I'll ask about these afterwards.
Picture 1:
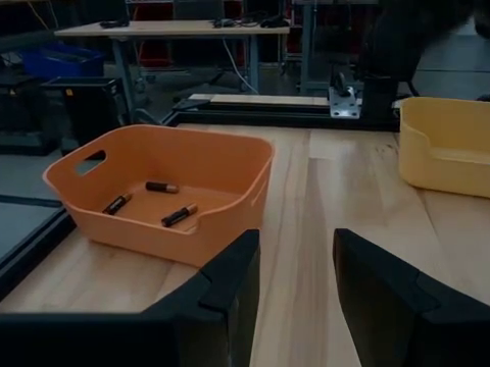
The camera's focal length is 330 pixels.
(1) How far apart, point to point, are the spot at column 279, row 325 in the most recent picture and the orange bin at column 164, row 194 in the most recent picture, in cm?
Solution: 23 centimetres.
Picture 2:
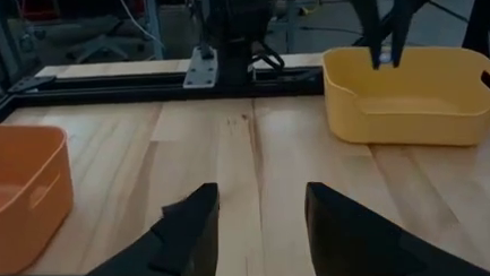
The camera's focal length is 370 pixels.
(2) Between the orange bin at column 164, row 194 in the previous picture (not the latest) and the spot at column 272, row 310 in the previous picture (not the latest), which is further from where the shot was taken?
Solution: The orange bin at column 164, row 194 in the previous picture (not the latest).
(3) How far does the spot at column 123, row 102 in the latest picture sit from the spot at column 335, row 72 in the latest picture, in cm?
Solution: 33 centimetres.
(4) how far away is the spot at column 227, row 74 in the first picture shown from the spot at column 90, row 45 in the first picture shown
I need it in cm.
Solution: 138 centimetres.
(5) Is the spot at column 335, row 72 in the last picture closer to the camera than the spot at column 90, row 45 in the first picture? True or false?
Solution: True.
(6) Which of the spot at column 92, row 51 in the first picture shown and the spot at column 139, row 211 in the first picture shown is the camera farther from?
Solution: The spot at column 92, row 51 in the first picture shown.
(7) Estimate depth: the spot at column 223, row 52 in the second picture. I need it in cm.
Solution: 55 centimetres.
